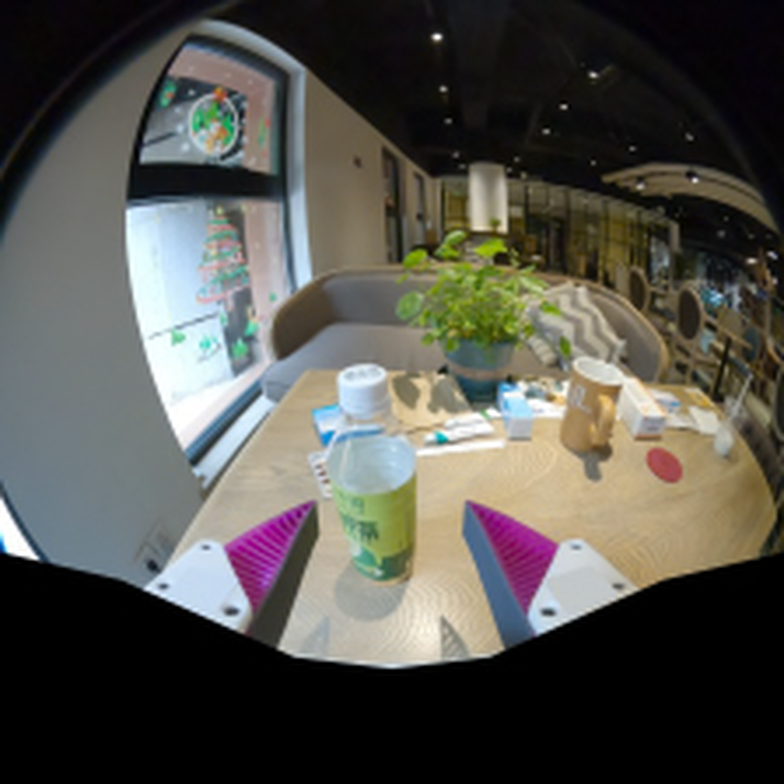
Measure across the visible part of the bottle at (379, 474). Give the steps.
Actual size ≈ 5.5 cm
Endpoints: (330, 474), (414, 474)
Size in the image = 414 - 330 = 84 px
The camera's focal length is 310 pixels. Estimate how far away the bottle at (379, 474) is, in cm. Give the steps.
Depth = focal length · actual size / size in the image = 310 · 5.5 / 84 = 20.3 cm
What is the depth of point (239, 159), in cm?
98.1
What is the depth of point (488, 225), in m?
4.319
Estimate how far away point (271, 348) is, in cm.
122.7
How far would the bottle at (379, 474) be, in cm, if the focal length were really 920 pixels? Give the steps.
Depth = focal length · actual size / size in the image = 920 · 5.5 / 84 = 60.2 cm
